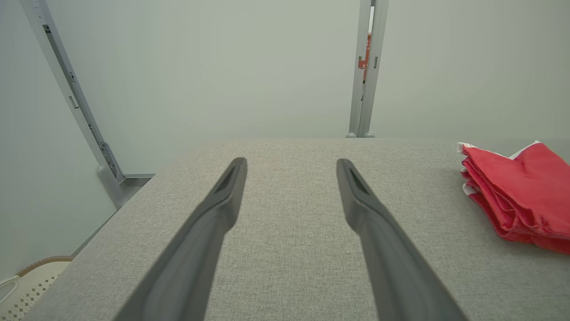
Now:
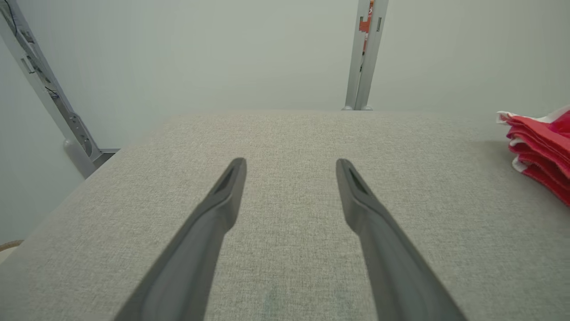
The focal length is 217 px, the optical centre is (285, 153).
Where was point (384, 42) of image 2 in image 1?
[381, 77]
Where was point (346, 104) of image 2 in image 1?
[350, 131]
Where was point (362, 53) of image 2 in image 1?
[362, 86]
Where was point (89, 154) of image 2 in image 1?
[116, 179]
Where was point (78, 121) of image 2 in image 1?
[106, 148]
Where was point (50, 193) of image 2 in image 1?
[83, 214]
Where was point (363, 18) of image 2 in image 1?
[361, 58]
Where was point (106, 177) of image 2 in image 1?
[151, 196]
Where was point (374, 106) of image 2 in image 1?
[376, 132]
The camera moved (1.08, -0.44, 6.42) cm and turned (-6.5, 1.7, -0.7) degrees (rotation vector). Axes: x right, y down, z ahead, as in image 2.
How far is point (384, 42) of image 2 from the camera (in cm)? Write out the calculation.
In image 1: (381, 77)
Lens distortion: small
Corrected for the turn = (381, 77) rotated by (6.5, -1.7, 0.7) degrees = (379, 51)
Shift in y = 51 − 42 = 9 px, too small to triangulate
Depth ≈ 61.1 cm
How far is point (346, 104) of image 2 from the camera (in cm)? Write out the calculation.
In image 1: (350, 131)
Lens distortion: small
Corrected for the turn = (350, 131) rotated by (6.5, -1.7, 0.7) degrees = (345, 107)
Shift in y = 107 − 104 = 3 px, too small to triangulate
Depth ≈ 72.7 cm
